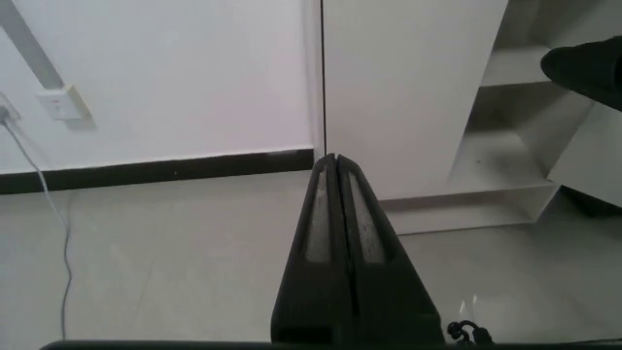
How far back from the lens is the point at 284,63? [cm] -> Close to 61.5 cm.
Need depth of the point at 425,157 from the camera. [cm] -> Depth: 49.9 cm.
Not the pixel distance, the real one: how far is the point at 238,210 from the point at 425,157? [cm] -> Roughly 41.0 cm in a straight line.
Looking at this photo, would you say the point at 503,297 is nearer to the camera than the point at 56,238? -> yes
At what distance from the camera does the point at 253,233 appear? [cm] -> 66.0 cm or so.
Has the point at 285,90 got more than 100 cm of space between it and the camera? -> no
